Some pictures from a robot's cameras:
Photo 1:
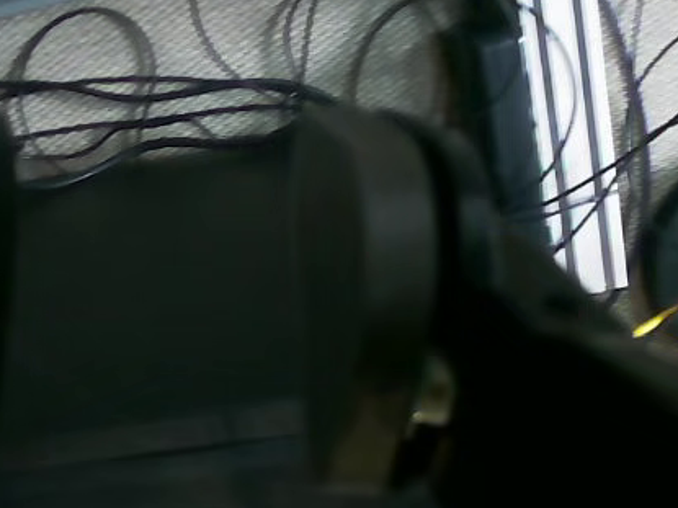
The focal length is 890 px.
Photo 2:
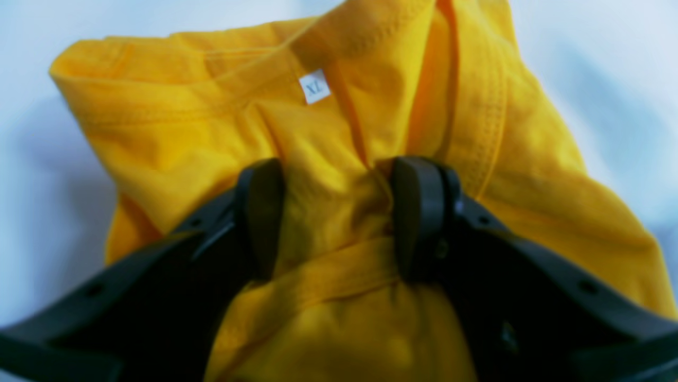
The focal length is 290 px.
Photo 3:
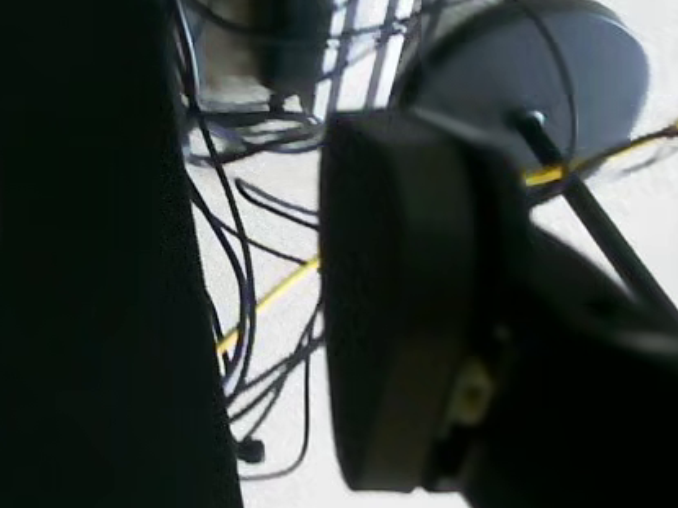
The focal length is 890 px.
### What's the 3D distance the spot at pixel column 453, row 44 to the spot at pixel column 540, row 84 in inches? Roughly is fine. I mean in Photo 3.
4 in

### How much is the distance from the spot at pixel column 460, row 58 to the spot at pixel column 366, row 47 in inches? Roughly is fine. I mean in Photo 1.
3 in

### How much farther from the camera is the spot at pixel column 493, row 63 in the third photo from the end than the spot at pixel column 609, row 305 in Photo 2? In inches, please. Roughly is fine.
28 in

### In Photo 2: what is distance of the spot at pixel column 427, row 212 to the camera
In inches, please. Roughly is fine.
3 in

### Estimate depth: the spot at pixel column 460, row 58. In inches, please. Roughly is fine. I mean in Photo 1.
31 in

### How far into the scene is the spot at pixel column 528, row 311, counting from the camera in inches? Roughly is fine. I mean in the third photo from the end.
3 in

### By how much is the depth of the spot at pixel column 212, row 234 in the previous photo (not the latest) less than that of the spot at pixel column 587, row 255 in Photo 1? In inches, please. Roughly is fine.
30 in

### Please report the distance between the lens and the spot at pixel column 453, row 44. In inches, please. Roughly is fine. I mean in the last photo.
30 in

